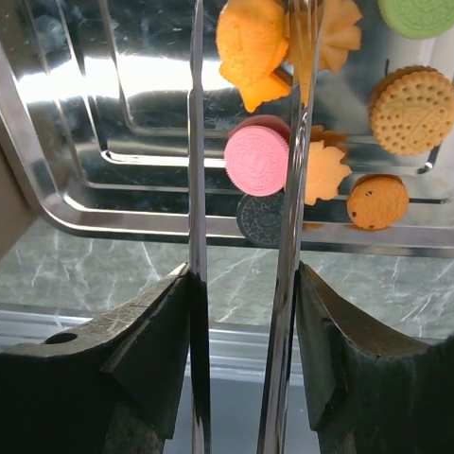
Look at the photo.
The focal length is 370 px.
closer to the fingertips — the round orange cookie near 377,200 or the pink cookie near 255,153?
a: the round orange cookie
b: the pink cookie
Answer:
b
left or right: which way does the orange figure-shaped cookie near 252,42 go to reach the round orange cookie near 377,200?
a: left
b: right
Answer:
b
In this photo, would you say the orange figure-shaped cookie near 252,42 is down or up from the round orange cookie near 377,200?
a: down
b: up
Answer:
b
